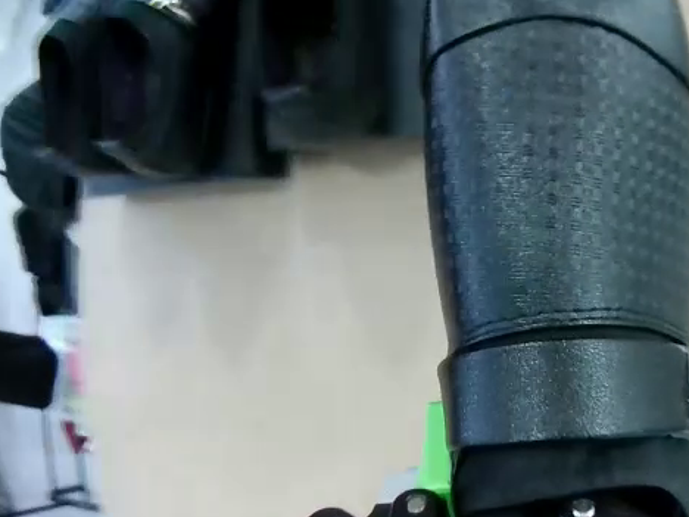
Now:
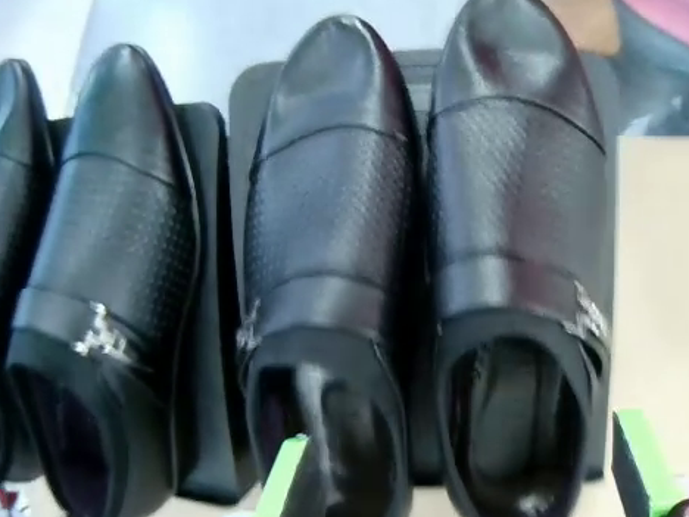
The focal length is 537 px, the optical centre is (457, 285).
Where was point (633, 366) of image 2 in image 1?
hidden
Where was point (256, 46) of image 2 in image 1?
hidden
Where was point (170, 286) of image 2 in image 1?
out of view
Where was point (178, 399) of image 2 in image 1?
[215, 81]
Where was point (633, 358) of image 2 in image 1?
hidden
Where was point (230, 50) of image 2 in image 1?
hidden
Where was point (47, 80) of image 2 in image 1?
hidden
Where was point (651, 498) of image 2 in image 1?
on the gripper
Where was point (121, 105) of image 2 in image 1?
out of view
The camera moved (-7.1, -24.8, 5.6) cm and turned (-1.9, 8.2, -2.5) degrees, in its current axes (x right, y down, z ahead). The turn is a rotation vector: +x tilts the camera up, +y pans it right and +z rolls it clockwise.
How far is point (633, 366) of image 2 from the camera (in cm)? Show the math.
Match in image 1: hidden, so can't triangulate
Depth by eye ≈ 36.8 cm
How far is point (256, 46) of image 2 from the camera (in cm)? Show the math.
Match in image 1: hidden, so can't triangulate
Depth by eye ≈ 135.4 cm
